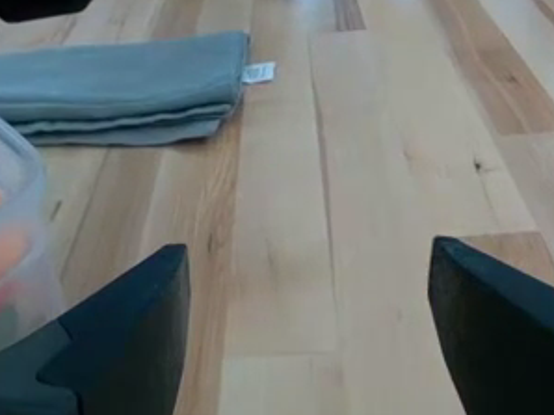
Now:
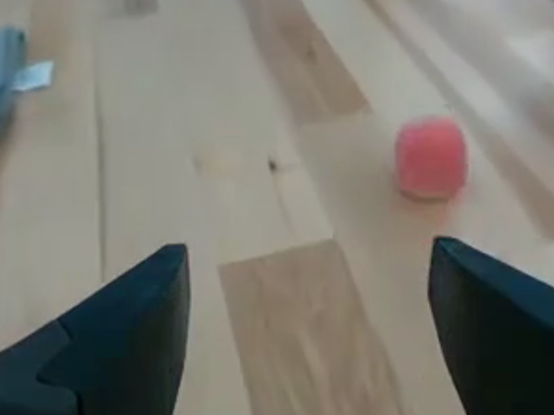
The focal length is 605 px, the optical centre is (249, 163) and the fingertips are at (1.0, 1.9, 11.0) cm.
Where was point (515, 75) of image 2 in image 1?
out of view
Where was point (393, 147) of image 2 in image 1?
out of view
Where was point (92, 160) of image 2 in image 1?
[314, 144]
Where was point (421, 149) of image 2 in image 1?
out of view
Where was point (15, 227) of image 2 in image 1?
[253, 188]
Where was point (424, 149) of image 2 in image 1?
out of view
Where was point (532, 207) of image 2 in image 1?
out of view
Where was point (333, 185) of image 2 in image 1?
[536, 188]
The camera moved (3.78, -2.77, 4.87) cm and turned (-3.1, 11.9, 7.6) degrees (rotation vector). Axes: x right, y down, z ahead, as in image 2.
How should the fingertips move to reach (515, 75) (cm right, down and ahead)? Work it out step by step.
Match in image 1: out of view, so can't triangulate
Depth by eye ≈ 30.6 cm
Right of the camera = (x − centre x) × depth ÷ focal length = (515 − 249) × 30.6 ÷ 605 = 13.5 cm
Down from the camera = (y − centre y) × depth ÷ focal length = (75 − 163) × 30.6 ÷ 605 = -4.5 cm
Offset = (right, down, depth) − fingertips = (13.5, -4.5, 30.6) − (1.0, 1.9, 11.0) = (12.5, -6.4, 19.6) cm
Would the fingertips close on that exact spot? no
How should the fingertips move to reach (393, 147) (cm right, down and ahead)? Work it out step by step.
Match in image 1: out of view, so can't triangulate
Depth by eye ≈ 27.3 cm
Right of the camera = (x − centre x) × depth ÷ focal length = (393 − 249) × 27.3 ÷ 605 = 6.5 cm
Down from the camera = (y − centre y) × depth ÷ focal length = (147 − 163) × 27.3 ÷ 605 = -0.7 cm
Offset = (right, down, depth) − fingertips = (6.5, -0.7, 27.3) − (1.0, 1.9, 11.0) = (5.5, -2.6, 16.3) cm
Would the fingertips close on that exact spot? no
